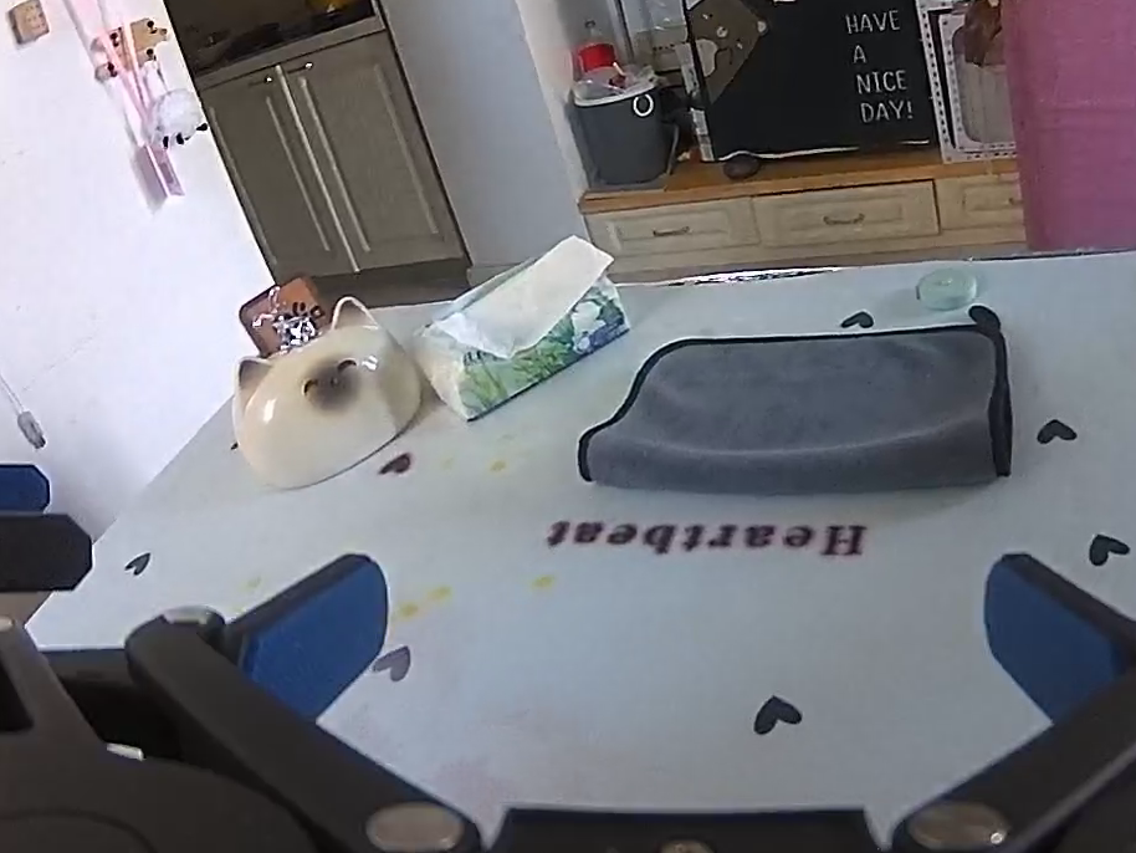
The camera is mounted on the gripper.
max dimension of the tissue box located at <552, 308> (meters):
0.180
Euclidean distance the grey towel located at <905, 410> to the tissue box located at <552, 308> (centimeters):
31.9
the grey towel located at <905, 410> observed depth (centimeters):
63.2
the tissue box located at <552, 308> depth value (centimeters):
78.7
